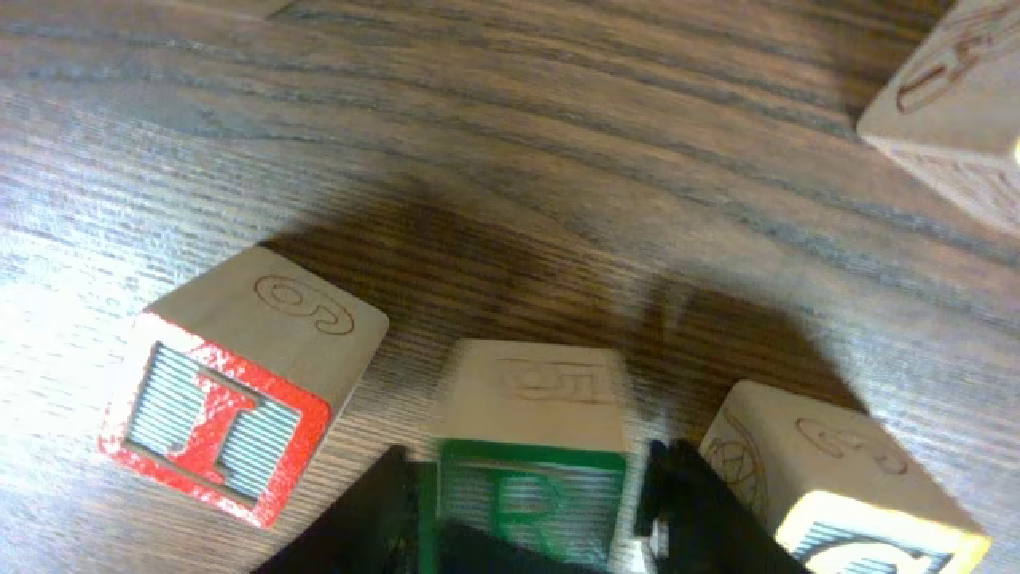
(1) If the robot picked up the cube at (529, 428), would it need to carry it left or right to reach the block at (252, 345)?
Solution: left
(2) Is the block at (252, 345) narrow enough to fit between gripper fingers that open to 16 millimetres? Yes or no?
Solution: no
